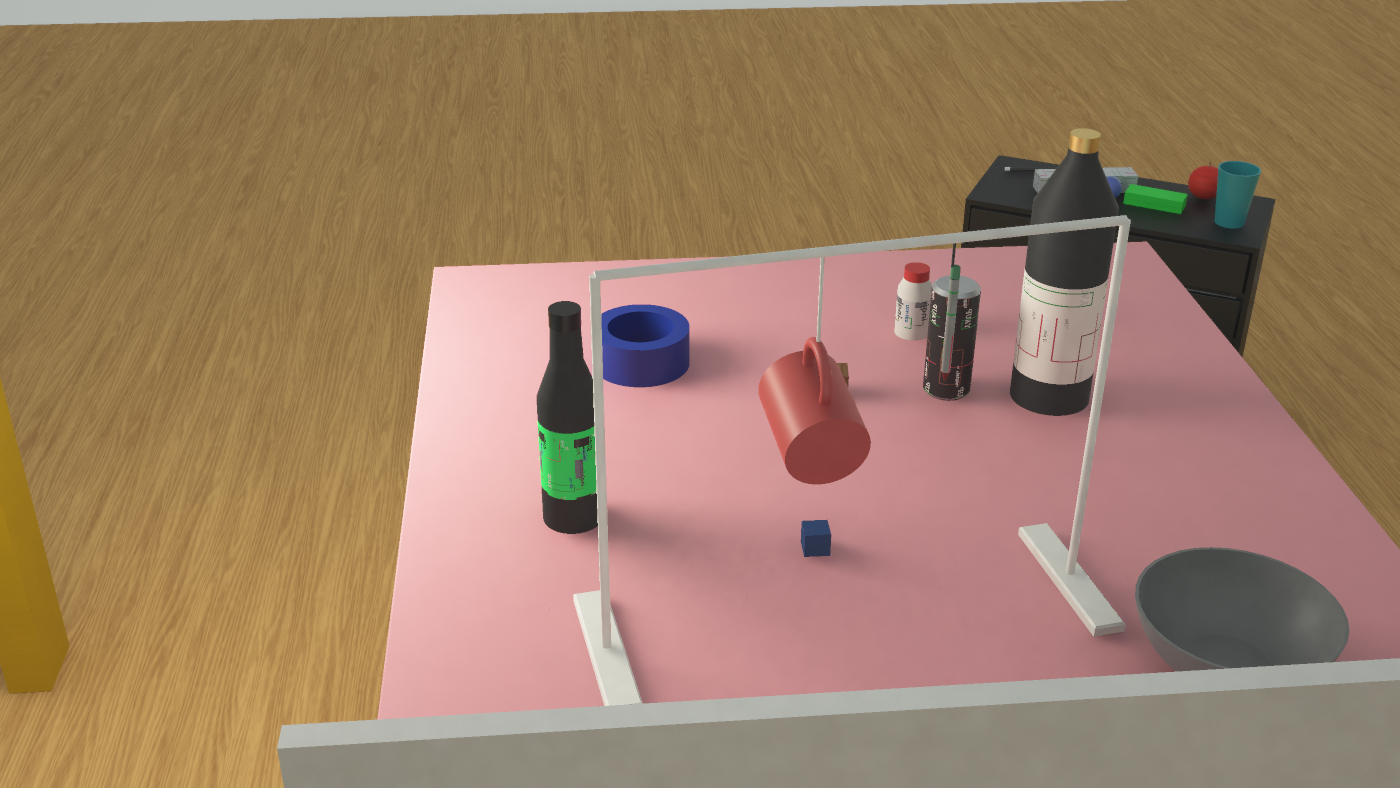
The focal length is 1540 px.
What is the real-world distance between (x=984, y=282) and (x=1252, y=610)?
0.709m

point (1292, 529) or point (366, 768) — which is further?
point (1292, 529)

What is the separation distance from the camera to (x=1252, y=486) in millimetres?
1578

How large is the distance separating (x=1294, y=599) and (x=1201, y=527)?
172 mm

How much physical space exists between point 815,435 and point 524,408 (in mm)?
557

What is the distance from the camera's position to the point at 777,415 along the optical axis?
1.254m

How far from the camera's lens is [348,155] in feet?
14.846

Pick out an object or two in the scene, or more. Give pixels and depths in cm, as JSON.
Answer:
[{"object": "bowl", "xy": [1237, 611], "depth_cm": 137.5}]

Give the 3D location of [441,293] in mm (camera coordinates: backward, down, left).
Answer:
(-1947, -127, 327)

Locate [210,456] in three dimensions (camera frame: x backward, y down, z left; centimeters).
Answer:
(-311.3, 12.6, 98.9)

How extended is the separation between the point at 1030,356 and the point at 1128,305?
0.315 metres

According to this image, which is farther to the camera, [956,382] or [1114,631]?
[956,382]

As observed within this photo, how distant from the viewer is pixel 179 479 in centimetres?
304.0

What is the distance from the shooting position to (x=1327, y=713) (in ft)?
3.189

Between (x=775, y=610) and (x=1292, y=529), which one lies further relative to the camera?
(x=1292, y=529)

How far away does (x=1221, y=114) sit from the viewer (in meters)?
4.863

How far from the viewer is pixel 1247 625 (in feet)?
4.489

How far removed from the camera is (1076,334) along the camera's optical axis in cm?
164.6
